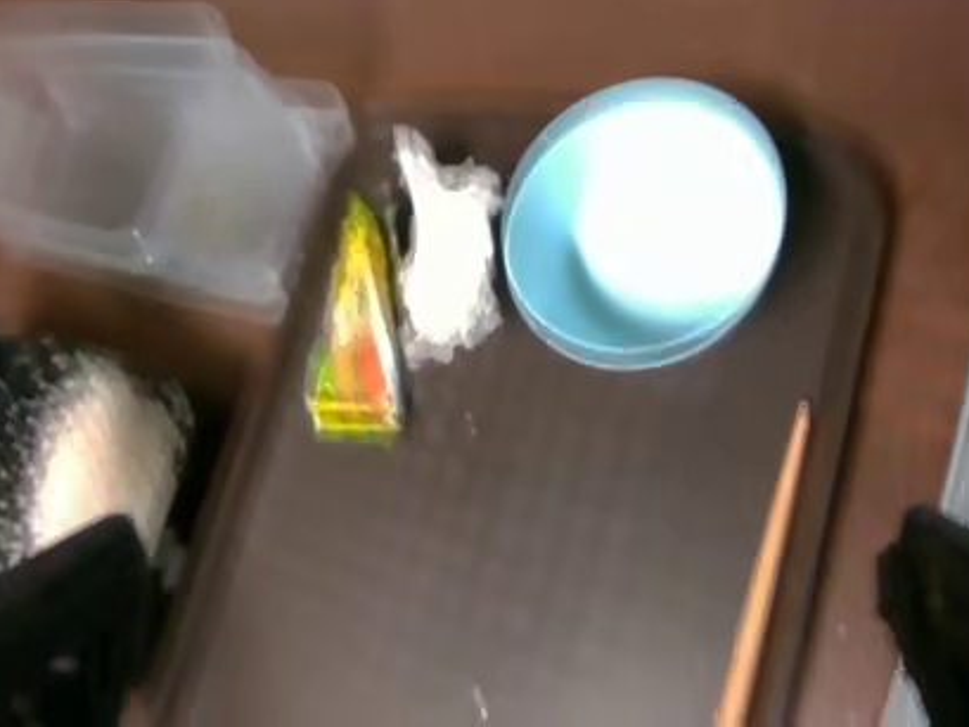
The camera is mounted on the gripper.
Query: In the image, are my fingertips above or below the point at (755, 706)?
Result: The fingertips appear above the point at (755, 706) in the image.
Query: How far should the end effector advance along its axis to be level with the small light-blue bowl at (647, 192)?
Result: Around 275 millimetres to go.
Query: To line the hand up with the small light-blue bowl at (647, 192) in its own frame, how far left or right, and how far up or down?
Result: Move 66 millimetres right and 34 millimetres down.
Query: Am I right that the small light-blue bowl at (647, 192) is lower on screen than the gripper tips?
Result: No.
